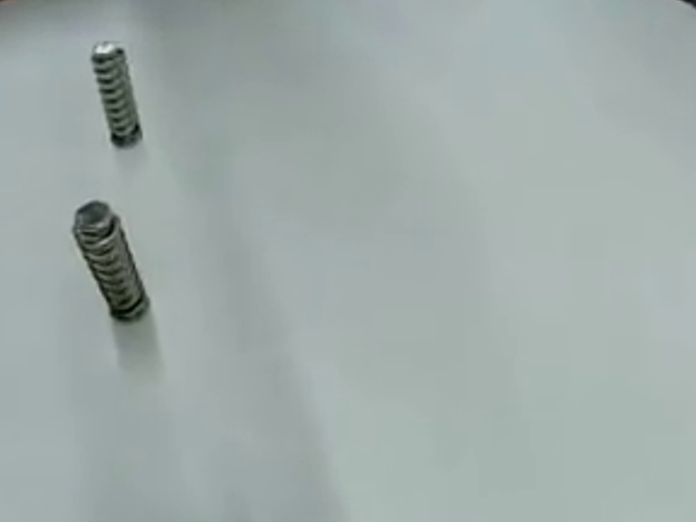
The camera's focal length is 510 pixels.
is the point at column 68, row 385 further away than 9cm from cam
yep
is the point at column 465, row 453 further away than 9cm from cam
yep
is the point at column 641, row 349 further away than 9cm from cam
yep
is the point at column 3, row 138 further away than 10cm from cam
yep
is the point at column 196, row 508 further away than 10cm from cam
yep
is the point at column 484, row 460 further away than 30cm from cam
nope
